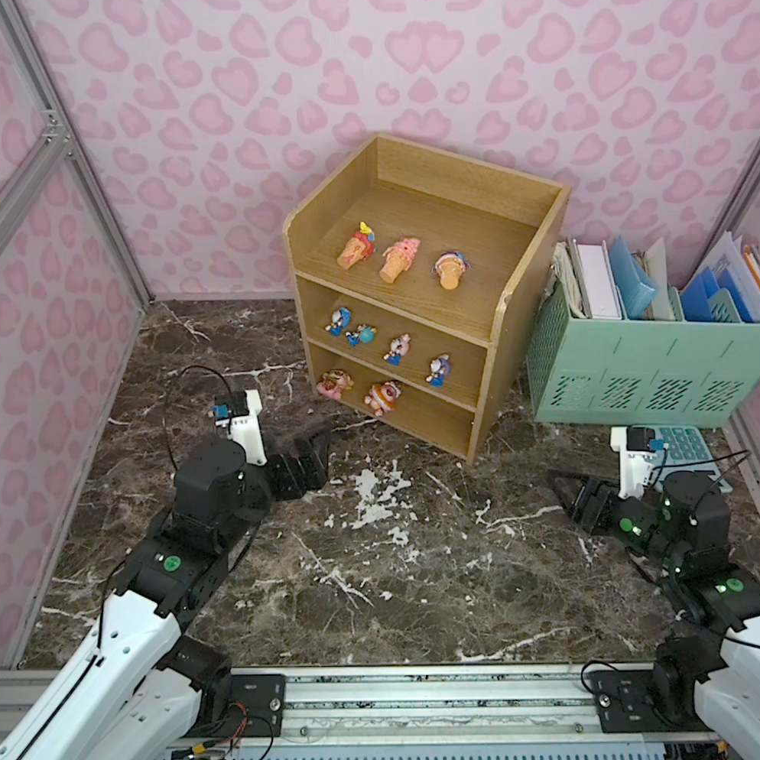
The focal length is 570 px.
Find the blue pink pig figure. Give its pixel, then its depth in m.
(400, 345), 0.892 m
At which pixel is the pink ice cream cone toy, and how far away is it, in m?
(400, 257), 0.790 m
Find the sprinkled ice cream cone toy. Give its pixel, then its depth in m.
(362, 243), 0.813 m
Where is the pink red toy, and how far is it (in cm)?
(382, 397), 99.9 cm
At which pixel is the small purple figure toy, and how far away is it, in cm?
(440, 365), 86.6 cm
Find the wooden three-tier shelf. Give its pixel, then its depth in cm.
(416, 264), 80.8 cm
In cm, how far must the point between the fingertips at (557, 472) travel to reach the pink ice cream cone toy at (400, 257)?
37.6
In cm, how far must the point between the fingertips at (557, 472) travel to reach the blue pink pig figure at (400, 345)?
29.6
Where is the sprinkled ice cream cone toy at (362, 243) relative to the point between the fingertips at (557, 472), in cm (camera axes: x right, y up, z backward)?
-27.5, 32.5, -0.4
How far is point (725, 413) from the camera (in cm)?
96.9
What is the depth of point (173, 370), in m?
1.119
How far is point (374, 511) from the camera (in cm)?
92.9
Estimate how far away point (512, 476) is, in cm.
96.9
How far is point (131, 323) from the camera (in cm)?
124.6
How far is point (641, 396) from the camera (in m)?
0.955
